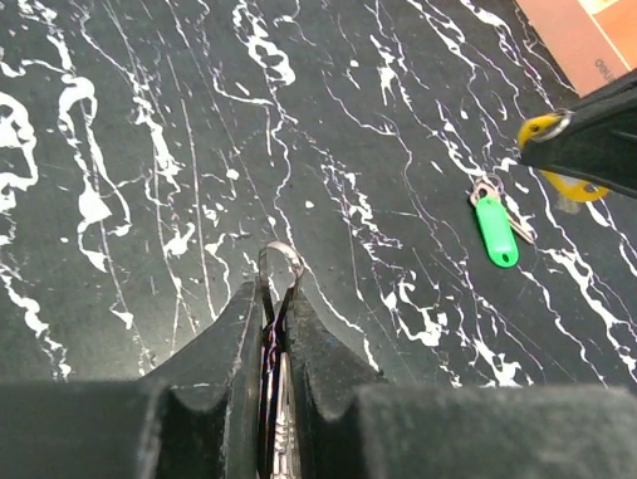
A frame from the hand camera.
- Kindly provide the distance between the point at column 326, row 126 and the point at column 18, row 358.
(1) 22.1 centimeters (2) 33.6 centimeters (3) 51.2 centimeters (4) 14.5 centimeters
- (1)
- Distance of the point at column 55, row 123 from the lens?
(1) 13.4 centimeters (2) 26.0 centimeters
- (2)
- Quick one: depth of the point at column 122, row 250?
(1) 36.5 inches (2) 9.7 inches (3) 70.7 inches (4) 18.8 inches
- (2)
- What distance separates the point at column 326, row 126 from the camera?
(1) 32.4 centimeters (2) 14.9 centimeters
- (1)
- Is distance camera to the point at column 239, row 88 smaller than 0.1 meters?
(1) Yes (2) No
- (2)
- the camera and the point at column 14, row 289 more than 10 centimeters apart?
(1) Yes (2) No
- (1)
